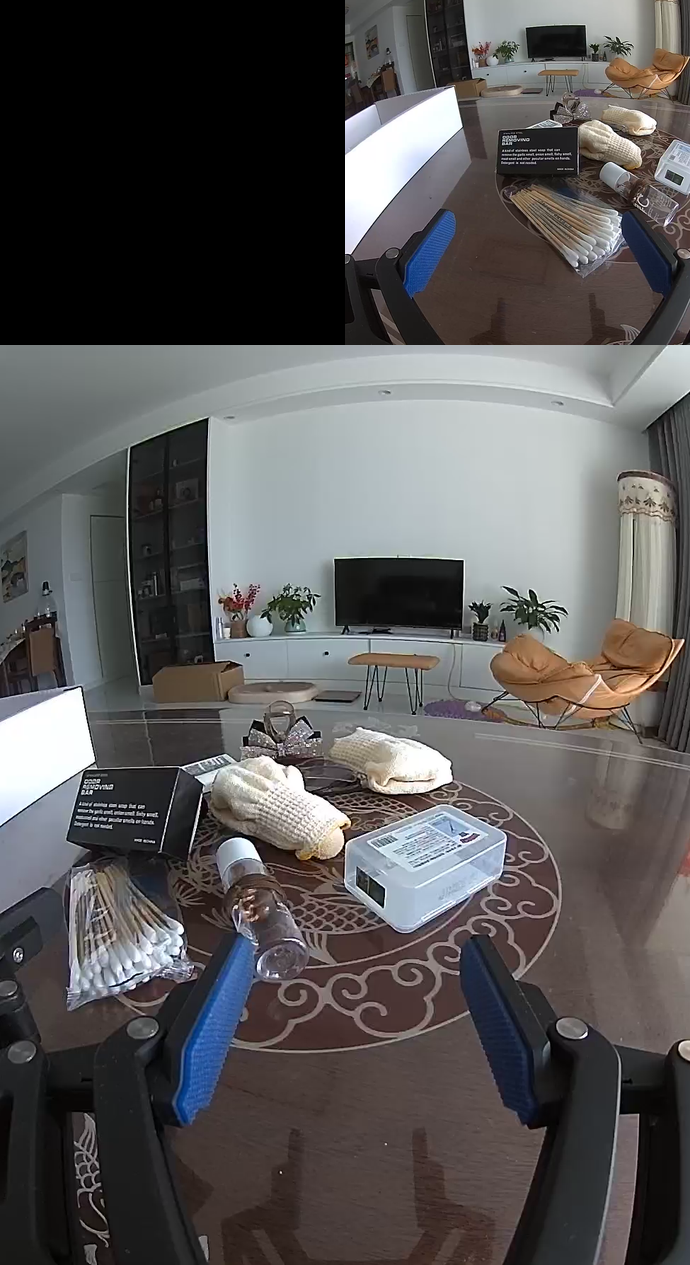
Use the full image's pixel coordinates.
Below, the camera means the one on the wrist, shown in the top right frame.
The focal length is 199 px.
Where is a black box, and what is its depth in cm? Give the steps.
Location: (537, 152)
Edge pixels: (497, 150), (578, 150)
Size in the image = 578 − 497 = 81 px
True size ≈ 10.0 cm
Depth = focal length × true size ÷ size in the image = 199 × 10.0 ÷ 81 = 24.6 cm
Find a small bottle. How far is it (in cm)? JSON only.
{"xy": [642, 191], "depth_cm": 19.0}
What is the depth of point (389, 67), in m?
3.15
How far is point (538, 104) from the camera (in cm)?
54.0
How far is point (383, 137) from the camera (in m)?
0.22
